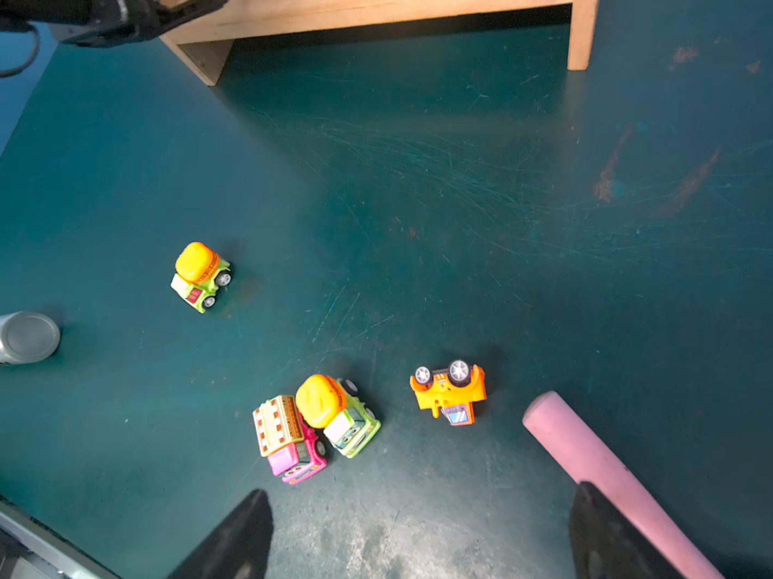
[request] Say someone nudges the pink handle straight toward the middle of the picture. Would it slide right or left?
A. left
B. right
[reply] A
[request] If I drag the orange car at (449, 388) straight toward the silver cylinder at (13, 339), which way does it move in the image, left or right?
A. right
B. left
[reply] B
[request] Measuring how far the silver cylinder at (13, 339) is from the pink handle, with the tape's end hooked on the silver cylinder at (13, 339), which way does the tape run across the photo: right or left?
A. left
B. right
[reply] B
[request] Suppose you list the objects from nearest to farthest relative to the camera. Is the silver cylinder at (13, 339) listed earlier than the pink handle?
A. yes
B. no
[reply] B
